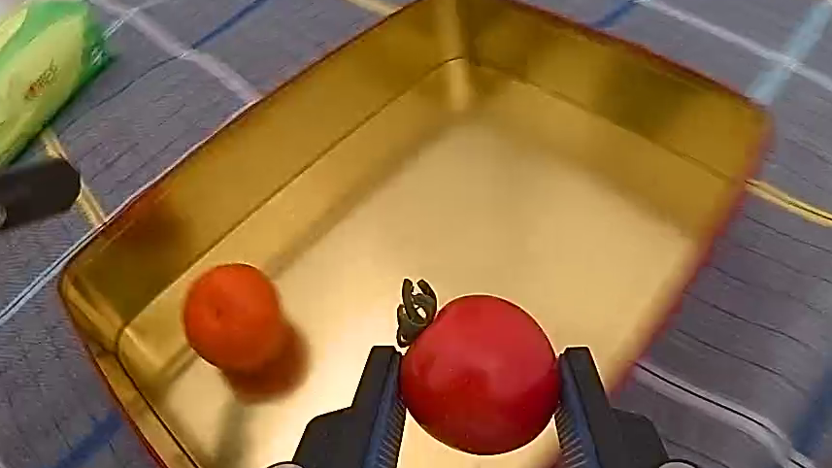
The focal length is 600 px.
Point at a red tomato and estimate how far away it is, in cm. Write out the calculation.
Position in the image: (478, 378)
Edges: (425, 329), (544, 427)
Apparent span = sqrt((544 - 425)**2 + (427 - 329)**2) = 154 px
Actual span ~ 2.9 cm
Distance = focal length * actual span / apparent span = 600 * 2.9 / 154 = 11.3 cm
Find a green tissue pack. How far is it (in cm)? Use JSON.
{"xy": [30, 62], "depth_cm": 30.0}
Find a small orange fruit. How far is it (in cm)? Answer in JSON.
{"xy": [235, 325], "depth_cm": 19.2}
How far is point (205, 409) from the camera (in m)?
0.201
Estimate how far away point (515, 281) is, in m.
0.231
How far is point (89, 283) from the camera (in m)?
0.197
